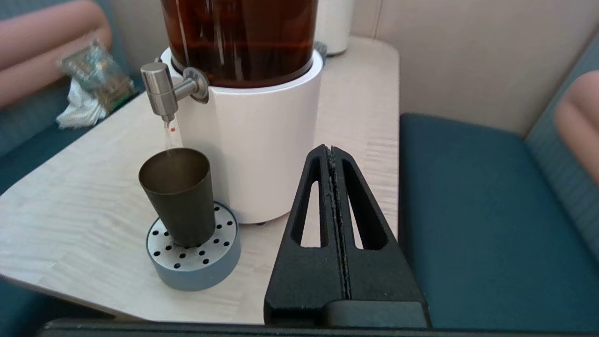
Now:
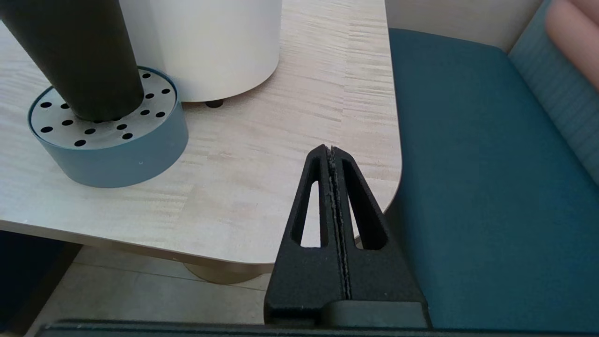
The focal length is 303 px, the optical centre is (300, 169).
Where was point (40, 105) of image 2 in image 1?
[152, 232]
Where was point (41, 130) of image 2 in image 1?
[153, 254]
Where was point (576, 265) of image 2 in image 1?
out of view
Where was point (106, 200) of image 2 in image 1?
[186, 301]
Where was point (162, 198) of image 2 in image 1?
[222, 301]
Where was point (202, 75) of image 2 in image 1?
[254, 208]
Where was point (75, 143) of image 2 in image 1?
[174, 265]
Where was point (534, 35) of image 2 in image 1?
[546, 127]
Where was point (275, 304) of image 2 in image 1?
on the gripper
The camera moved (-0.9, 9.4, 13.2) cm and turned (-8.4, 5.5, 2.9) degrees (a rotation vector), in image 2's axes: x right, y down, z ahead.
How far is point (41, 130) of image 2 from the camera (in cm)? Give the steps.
In image 1: (153, 254)
Lens distortion: small
With the camera's turn undone = (153, 254) rotated by (8.4, -5.5, -2.9) degrees = (124, 219)
Disparity in y = 219 - 130 = 89 px
Pixels from centre = 219 - 169 = 50 px
Depth = (focal length * move down - pixels from centre * move ahead) / disparity = (303 * 9.4 - 50 * 13.2) / 89 = (2848.2 - 660) / 89 = 2188.2 / 89 = 24.6 cm
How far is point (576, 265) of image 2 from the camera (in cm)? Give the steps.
In image 1: out of view, so can't triangulate
Depth by eye ≈ 57.8 cm
